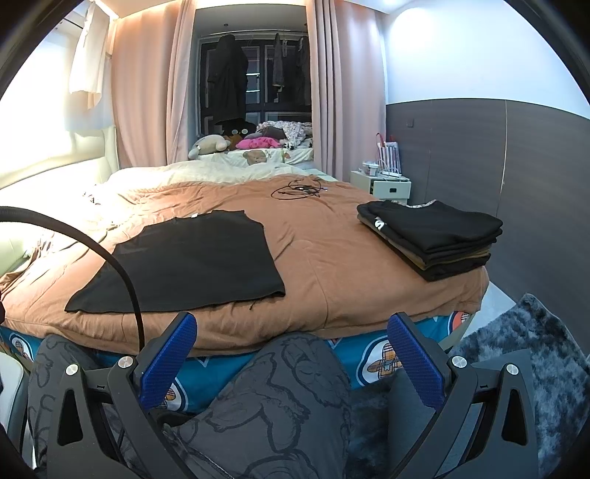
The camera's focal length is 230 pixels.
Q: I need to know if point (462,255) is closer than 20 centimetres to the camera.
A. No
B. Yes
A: A.
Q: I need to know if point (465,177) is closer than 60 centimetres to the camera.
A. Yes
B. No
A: B.
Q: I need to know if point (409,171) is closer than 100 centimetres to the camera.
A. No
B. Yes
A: A.
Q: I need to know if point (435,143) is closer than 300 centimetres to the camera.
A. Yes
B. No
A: A.
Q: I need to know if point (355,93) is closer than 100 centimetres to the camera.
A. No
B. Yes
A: A.
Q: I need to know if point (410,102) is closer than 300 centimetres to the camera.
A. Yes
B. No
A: A.
